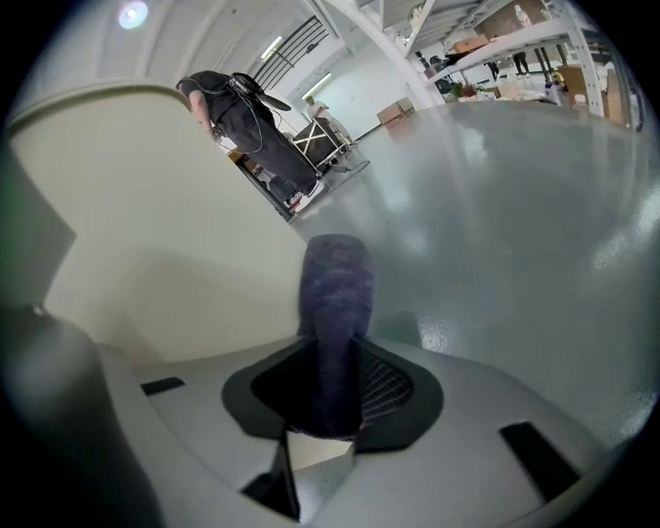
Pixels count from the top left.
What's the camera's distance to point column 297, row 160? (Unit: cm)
About 99.7 centimeters
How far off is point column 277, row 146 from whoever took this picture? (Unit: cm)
About 91.2 centimeters
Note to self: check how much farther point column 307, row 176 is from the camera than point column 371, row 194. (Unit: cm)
About 52.3 centimeters
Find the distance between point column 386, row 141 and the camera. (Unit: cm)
About 116.7 centimeters
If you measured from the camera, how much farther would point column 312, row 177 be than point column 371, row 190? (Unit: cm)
About 51.7 centimeters
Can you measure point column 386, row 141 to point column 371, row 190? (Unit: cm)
About 102.5 centimeters
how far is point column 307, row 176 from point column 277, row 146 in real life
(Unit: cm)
About 30.4 centimeters
